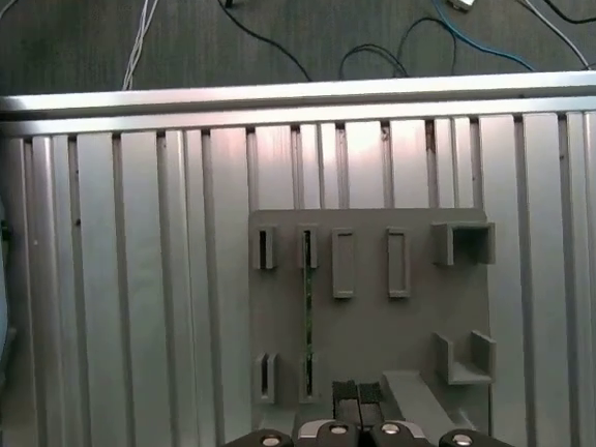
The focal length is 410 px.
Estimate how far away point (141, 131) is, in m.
0.362
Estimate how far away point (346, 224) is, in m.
0.352
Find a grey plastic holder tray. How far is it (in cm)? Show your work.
Location: (398, 313)
Opposite edges: (252, 321), (488, 318)
Size in pixels = sqrt((488 - 252)^2 + (321 - 318)^2) = 236 px
Real size: about 20.4 cm
Depth = focal length * real size / size in pixels = 410 * 20.4 / 236 = 35.4 cm
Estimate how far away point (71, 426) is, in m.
0.357
